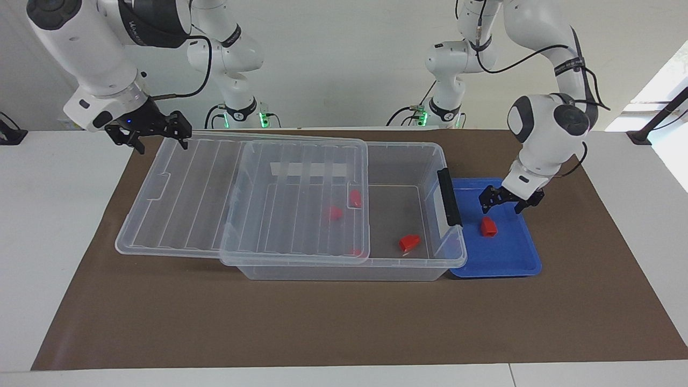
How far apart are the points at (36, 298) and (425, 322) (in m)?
1.019
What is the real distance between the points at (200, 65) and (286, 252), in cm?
74.9
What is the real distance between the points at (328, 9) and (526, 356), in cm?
150.2
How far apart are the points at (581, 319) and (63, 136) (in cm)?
174.7
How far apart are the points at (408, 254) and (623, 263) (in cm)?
62.5
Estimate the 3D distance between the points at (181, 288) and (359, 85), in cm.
138.6
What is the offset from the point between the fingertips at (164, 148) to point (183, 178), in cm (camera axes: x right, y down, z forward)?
-2.5, 6.1, 13.7
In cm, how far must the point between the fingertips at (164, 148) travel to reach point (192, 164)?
16.2
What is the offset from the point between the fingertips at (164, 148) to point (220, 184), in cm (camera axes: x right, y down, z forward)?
7.8, 7.7, 12.5
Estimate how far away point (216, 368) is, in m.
0.774
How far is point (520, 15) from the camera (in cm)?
72.6
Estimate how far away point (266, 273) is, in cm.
91.2
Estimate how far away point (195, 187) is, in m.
0.850
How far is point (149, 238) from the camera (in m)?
0.773
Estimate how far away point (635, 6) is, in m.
1.535
